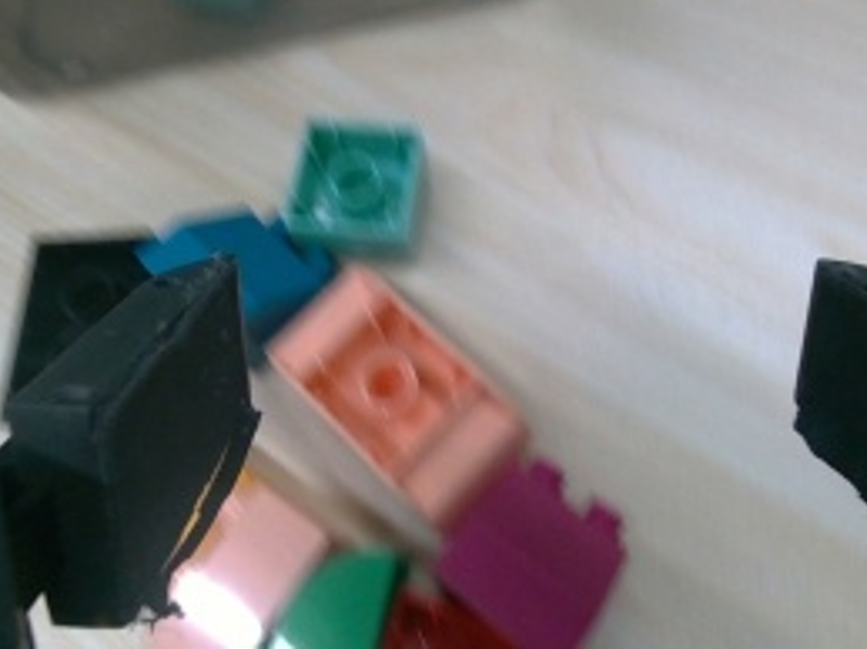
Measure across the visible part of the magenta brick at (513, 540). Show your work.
Actual size ≈ 3.2 cm
Endpoints: (465, 506), (601, 603)
Apparent size = √((601 − 465)² + (603 − 506)²) = 167 px
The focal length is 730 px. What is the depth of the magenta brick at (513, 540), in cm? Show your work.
Distance = focal length × actual size / apparent size = 730 × 3.2 / 167 = 14.0 cm
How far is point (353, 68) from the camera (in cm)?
23.2
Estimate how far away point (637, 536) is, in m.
0.173
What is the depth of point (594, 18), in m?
0.234
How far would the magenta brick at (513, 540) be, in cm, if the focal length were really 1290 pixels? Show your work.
Distance = focal length × actual size / apparent size = 1290 × 3.2 / 167 = 24.7 cm
